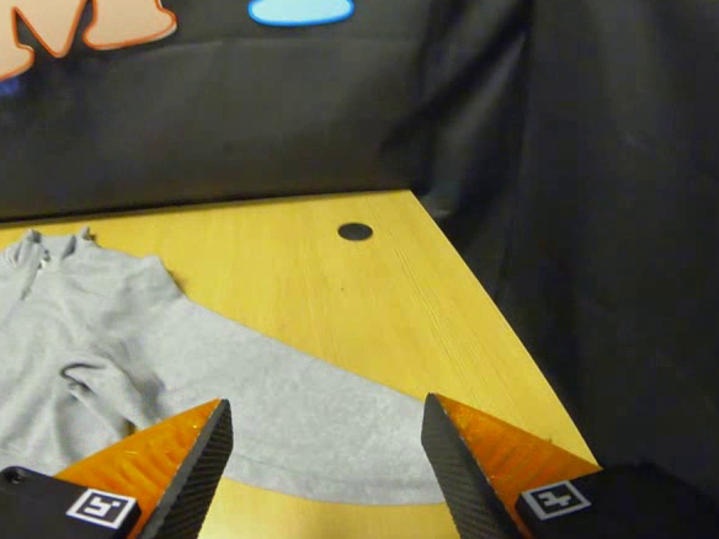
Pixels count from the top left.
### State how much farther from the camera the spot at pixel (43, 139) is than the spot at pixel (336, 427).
The gap is 15.3 cm.

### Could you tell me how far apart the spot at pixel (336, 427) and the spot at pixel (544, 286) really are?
About 63.3 cm apart.

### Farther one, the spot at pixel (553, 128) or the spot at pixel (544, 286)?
The more distant is the spot at pixel (544, 286).

